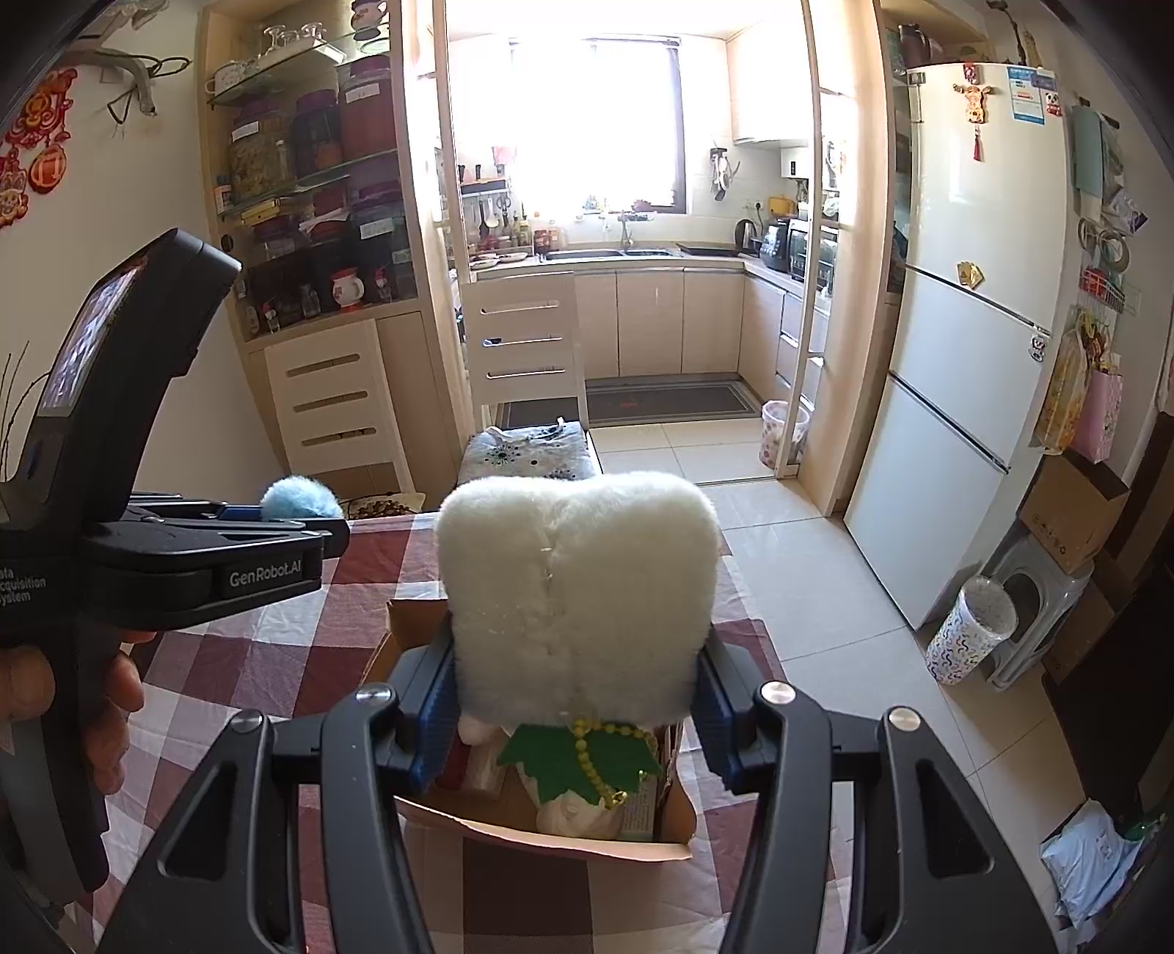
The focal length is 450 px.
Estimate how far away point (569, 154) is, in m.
2.275
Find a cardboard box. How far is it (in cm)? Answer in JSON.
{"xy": [503, 820], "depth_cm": 30.7}
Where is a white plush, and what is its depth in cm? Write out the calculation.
Position in the image: (580, 588)
Opposite edges: (449, 605), (712, 597)
Size in the image = sqrt((712 - 449)^2 + (605 - 597)^2) = 263 px
Actual size ≈ 5.8 cm
Distance = focal length * actual size / size in the image = 450 * 5.8 / 263 = 9.9 cm
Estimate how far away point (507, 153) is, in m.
2.166
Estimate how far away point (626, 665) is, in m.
0.094
